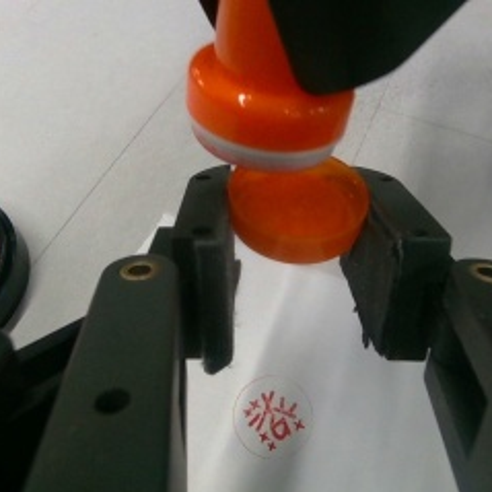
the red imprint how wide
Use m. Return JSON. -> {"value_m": 0.023}
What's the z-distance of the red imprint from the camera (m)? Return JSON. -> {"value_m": 0.134}
